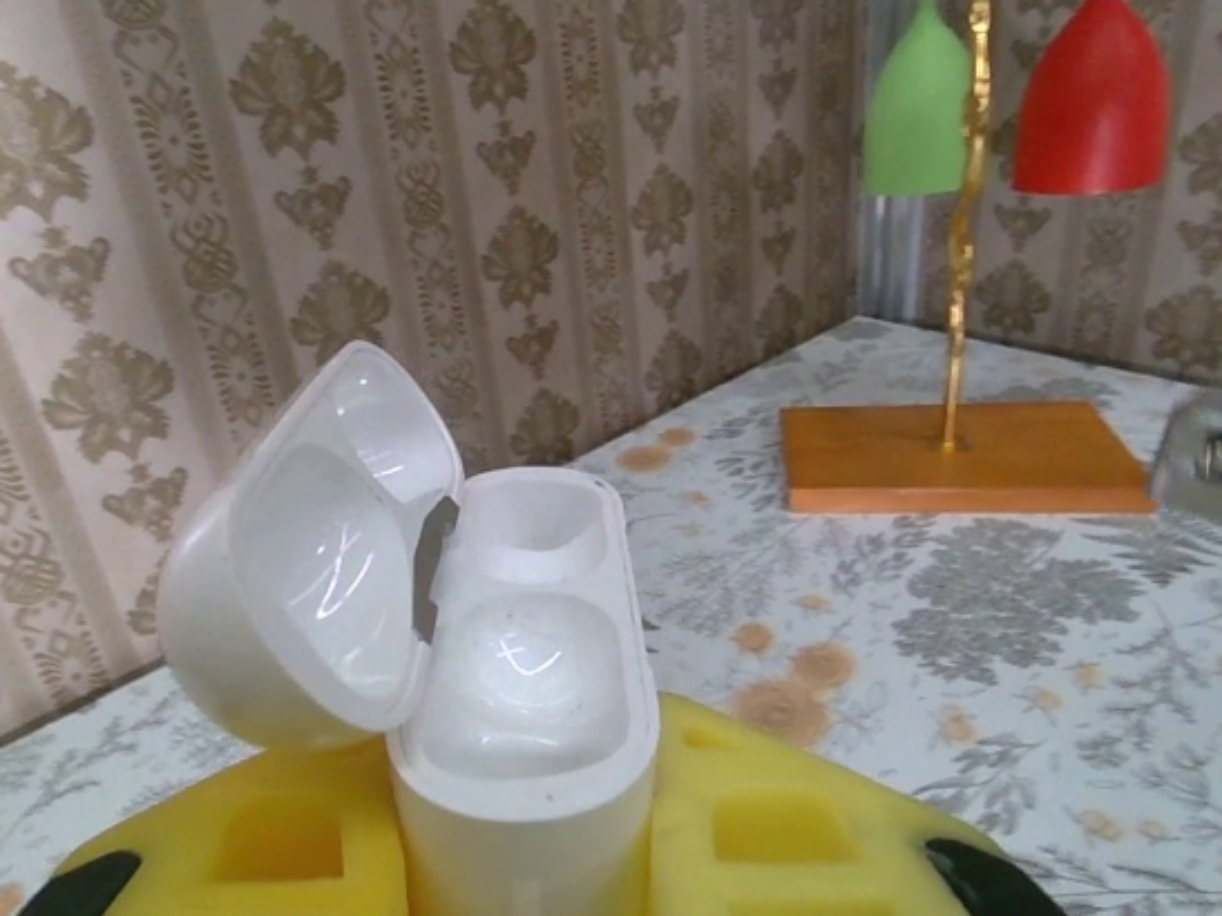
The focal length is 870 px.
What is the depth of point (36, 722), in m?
0.491
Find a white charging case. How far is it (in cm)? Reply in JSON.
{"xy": [356, 595], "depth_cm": 7.0}
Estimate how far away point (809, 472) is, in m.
0.575
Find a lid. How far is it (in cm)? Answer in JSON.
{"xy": [296, 608], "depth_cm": 6.2}
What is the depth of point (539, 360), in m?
0.647
